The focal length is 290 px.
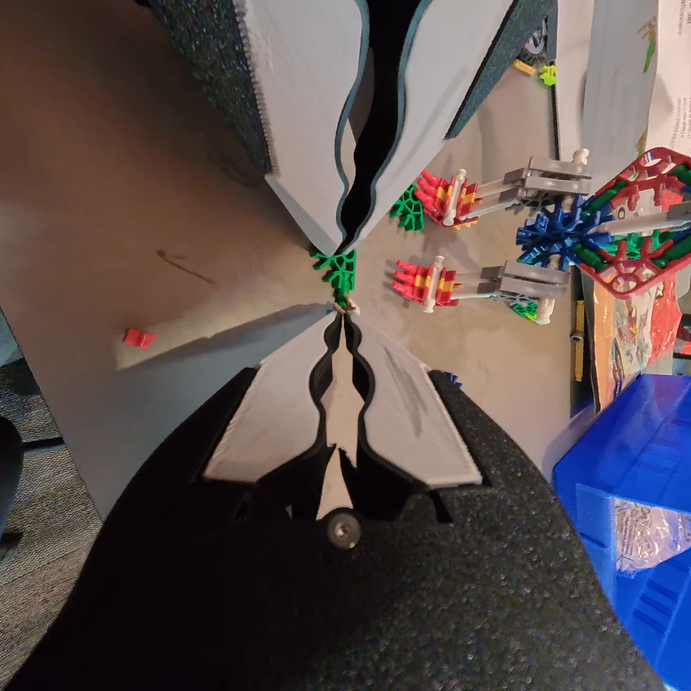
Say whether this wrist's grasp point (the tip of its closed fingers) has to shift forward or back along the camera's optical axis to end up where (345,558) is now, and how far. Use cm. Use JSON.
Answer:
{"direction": "back", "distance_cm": 10.4}

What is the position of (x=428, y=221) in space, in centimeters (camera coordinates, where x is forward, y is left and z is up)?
(18.7, -5.3, 8.0)

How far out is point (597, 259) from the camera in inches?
4.89

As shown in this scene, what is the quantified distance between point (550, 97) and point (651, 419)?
1.153ft

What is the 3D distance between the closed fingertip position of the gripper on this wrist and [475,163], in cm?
15.4

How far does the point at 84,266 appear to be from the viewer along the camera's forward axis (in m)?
0.10

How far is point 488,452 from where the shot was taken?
0.07m

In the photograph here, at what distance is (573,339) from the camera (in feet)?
0.98

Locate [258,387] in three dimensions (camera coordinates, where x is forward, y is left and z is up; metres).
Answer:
(0.088, 0.026, -0.013)

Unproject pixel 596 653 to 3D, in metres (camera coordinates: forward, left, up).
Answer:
(0.039, -0.034, -0.041)

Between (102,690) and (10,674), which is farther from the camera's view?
(10,674)

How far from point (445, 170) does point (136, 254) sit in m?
0.18

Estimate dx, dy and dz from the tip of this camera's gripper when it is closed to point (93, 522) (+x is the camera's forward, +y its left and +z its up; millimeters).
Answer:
(729, 766, -553)

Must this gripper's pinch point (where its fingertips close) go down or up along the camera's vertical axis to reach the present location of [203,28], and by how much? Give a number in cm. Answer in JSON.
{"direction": "up", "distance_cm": 4.1}

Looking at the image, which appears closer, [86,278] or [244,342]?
[86,278]

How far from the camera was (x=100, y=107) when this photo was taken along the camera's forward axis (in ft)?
0.34

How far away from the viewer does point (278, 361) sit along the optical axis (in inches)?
3.92

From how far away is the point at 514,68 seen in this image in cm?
21.6

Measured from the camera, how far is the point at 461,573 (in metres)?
0.05

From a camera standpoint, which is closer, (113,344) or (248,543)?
(248,543)

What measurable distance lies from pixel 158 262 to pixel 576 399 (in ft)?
1.32

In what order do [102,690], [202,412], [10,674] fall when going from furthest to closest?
1. [10,674]
2. [202,412]
3. [102,690]

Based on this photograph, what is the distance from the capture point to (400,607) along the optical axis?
0.04 m

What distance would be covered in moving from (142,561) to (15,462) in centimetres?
65.0

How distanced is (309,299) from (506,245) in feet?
0.58

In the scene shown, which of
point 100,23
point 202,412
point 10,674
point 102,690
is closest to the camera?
point 102,690

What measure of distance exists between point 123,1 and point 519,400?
13.11 inches
